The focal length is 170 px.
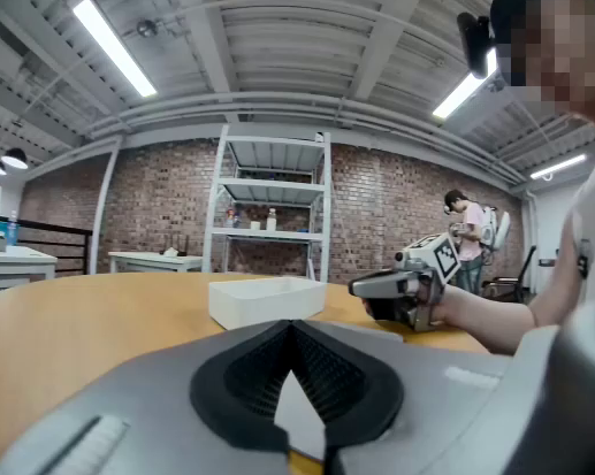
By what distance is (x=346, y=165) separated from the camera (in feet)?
7.165

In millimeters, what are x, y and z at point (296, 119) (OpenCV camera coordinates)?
(4, -1636, 2109)

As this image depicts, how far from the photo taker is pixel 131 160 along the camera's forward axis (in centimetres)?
184.4

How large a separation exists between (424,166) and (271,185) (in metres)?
2.561

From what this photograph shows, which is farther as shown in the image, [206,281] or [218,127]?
[218,127]

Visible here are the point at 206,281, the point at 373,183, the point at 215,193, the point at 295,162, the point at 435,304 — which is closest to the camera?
the point at 435,304

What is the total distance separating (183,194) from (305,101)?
1952 mm

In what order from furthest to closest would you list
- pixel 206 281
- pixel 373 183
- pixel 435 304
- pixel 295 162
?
pixel 373 183
pixel 295 162
pixel 206 281
pixel 435 304

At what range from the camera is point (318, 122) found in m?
2.160

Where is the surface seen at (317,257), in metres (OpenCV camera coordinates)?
(0.227, 0.226, 1.985)

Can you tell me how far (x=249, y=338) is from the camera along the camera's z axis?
0.083 meters

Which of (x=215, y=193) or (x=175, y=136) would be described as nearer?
(x=215, y=193)

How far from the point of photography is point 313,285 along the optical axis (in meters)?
0.398

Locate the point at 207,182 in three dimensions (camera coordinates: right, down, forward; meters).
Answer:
(-1.122, -0.700, 1.950)

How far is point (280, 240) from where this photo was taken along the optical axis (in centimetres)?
193.3

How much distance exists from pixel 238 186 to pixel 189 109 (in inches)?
55.31

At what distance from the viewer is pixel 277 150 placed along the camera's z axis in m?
1.535

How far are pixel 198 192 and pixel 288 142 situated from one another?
1.307m

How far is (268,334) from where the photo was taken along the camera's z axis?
0.092m

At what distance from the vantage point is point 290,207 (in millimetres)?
2015

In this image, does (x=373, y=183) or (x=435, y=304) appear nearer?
(x=435, y=304)

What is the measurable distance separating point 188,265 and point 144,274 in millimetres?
713

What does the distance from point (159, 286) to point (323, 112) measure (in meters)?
2.361
